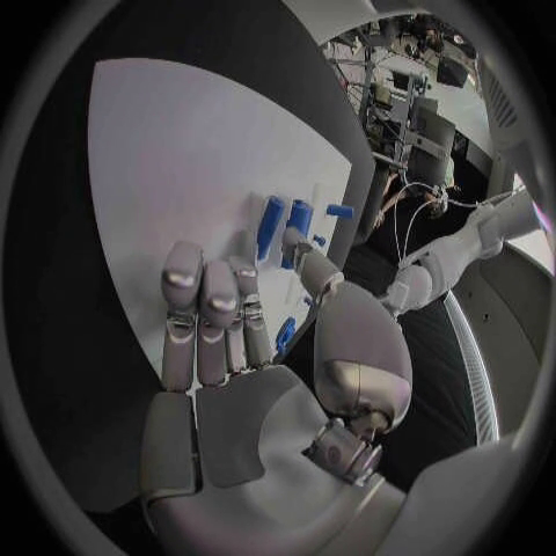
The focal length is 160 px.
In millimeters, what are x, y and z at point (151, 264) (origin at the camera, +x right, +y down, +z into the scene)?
(-80, -7, 83)

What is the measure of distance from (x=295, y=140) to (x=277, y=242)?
93 millimetres

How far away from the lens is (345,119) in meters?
0.193

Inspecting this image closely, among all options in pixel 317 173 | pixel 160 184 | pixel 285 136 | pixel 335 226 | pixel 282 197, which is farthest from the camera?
pixel 335 226

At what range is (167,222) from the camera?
8.2cm

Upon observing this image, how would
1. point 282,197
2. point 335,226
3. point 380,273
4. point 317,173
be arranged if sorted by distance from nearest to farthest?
point 282,197 → point 317,173 → point 335,226 → point 380,273

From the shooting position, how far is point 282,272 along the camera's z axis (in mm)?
224

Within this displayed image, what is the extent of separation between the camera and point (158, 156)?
0.062 metres

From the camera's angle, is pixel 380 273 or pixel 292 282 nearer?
pixel 292 282

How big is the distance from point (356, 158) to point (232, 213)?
13.30 inches

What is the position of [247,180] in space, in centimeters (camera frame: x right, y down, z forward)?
(-2.1, -6.3, 11.5)

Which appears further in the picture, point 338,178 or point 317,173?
point 338,178

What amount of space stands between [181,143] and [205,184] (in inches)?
1.11

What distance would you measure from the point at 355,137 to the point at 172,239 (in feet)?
1.160

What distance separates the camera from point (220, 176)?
0.098 m

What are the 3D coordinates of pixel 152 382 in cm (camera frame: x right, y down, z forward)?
(-12.5, 8.7, 11.7)

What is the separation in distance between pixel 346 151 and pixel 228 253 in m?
0.273

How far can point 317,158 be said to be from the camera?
6.89 inches

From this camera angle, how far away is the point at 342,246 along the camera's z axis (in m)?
0.509

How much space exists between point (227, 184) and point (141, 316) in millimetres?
101

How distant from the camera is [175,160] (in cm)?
7.0

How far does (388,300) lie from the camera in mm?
321

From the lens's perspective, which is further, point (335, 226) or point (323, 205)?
point (335, 226)
